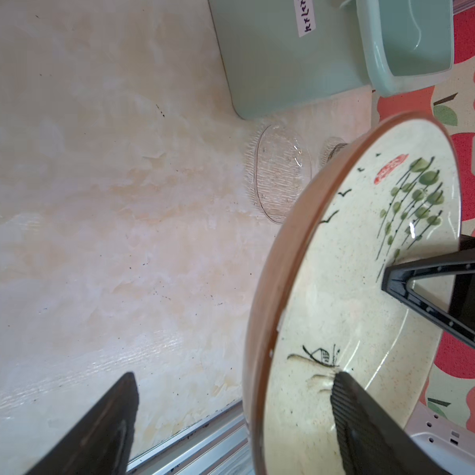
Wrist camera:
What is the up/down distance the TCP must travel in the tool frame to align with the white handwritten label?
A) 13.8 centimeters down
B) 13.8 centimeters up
B)

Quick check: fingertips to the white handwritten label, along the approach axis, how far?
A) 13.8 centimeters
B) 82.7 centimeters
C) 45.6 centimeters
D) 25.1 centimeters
D)

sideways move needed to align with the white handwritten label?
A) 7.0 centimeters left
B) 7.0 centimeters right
B)

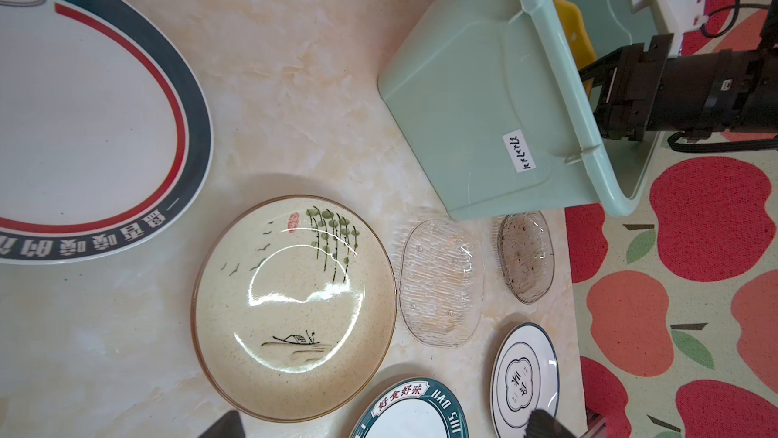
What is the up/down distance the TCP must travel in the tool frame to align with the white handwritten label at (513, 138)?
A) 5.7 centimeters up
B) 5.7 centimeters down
A)

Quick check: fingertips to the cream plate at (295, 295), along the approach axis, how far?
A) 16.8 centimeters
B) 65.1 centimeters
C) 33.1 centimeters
A)

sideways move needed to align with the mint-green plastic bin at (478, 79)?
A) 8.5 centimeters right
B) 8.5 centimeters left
A)

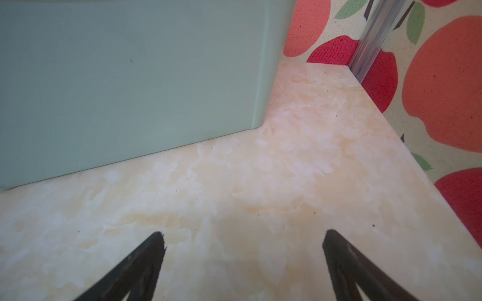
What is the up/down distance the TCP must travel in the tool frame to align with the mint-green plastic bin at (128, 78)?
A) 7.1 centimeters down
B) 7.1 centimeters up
B)

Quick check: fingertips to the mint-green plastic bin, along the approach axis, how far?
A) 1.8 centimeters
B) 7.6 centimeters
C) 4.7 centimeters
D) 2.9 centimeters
B)

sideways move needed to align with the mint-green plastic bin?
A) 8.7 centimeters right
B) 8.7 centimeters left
B)

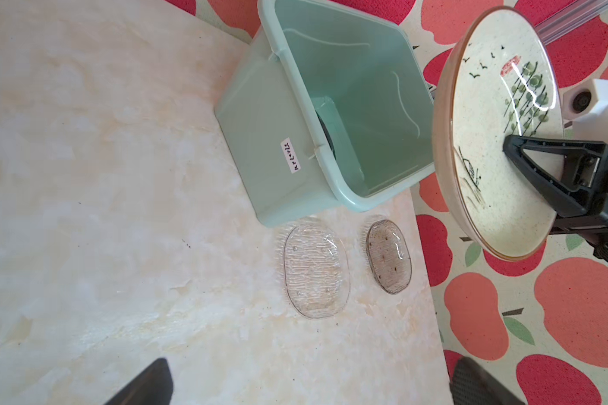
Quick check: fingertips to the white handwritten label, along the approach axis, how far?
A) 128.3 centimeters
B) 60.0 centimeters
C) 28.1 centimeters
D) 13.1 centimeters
C)

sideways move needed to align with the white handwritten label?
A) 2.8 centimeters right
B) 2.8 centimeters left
B)

